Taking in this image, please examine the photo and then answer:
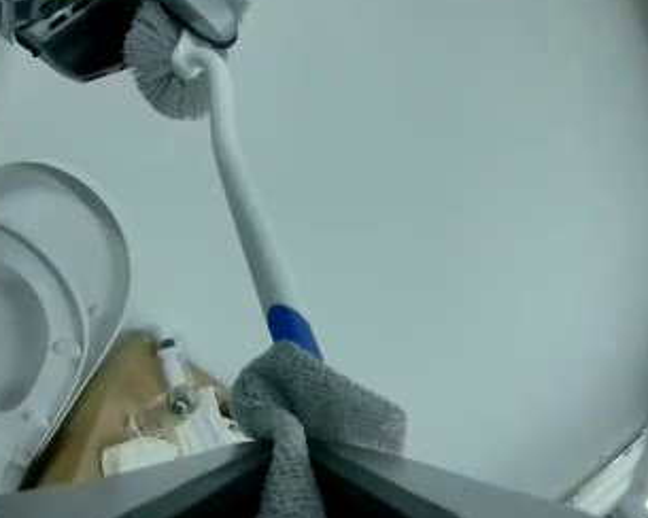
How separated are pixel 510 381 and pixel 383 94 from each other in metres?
1.142

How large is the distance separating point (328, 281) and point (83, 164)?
612 millimetres

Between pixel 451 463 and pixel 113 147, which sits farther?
pixel 451 463

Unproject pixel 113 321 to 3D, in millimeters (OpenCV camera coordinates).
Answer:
(-335, 97, 447)

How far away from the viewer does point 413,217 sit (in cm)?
77.7

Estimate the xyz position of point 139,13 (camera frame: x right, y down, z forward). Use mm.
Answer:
(-114, -159, 160)

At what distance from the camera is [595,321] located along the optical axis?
1.156 metres

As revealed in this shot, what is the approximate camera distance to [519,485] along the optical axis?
64.83 inches

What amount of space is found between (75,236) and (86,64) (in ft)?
1.104

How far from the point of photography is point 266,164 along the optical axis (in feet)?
2.147

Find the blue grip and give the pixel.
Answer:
(287,325)

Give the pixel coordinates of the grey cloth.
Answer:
(311, 410)

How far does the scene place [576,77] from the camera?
721 mm

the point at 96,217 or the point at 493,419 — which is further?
the point at 493,419

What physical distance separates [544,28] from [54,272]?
1.159 m

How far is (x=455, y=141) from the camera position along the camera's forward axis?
0.726 m

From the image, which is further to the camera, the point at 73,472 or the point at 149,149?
the point at 149,149

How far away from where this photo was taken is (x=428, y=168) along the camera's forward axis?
737mm

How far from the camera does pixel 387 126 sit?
26.73 inches
